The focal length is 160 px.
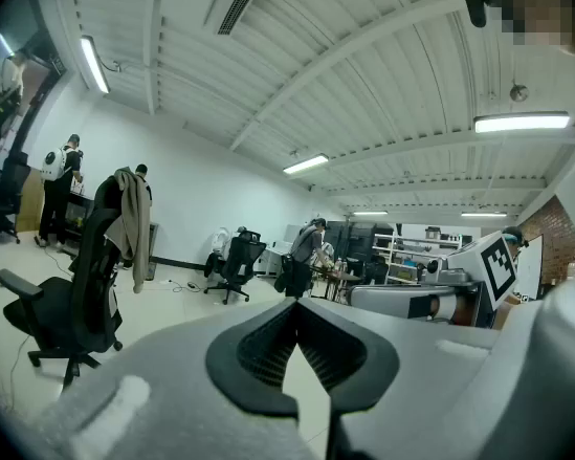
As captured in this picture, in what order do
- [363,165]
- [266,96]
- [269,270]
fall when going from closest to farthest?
[266,96] < [363,165] < [269,270]

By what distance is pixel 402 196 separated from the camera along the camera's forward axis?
12.227ft

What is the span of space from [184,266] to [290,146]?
123.85 inches

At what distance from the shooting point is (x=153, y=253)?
2.41 metres

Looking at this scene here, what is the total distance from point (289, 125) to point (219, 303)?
9.319 ft

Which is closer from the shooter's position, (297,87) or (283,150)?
(297,87)

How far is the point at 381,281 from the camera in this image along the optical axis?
2935mm

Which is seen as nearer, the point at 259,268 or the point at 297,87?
the point at 297,87

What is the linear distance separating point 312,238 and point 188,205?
2.38 meters

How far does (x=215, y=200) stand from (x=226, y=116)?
1.61m

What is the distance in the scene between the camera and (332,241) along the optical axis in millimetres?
2970

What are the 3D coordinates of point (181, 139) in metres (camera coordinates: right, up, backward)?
(-2.057, 1.717, -2.472)

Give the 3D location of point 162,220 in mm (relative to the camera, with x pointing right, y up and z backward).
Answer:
(-2280, 152, -2479)

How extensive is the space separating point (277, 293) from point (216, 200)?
86.30 inches

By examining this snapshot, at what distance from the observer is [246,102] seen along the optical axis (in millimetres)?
1902

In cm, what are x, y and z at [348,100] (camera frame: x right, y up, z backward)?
(72.8, 156.7, -149.5)

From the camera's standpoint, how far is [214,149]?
288.9 centimetres

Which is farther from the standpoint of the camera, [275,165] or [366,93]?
[275,165]

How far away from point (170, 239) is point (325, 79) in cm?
344.6

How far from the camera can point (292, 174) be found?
389.9 centimetres

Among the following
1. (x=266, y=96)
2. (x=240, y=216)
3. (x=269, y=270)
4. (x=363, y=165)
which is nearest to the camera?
(x=266, y=96)

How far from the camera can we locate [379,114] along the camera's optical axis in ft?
5.10

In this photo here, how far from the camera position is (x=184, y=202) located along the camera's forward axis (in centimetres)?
268.8
